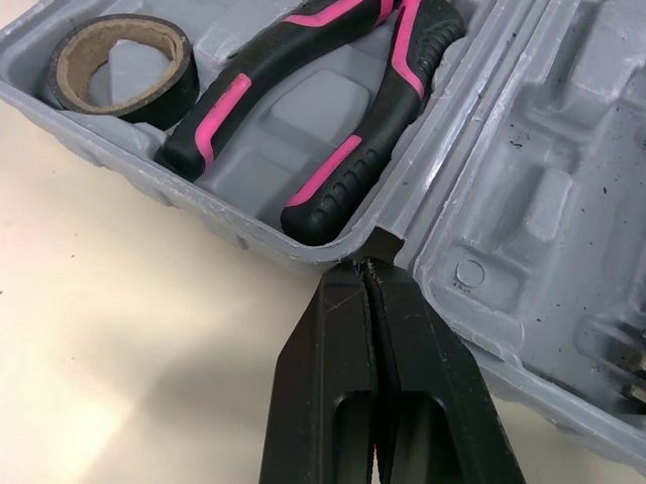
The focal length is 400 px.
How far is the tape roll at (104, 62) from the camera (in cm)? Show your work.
Physical size ~ 4.3 cm
Edges: (52, 51), (197, 82)
Size in the image = sqrt((197 - 52)**2 + (82 - 51)**2) = 148 px
Depth = focal length * physical size / size in the image = 400 * 4.3 / 148 = 11.6 cm
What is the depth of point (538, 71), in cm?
12.0
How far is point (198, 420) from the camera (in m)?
0.094
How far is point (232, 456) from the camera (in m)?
0.092
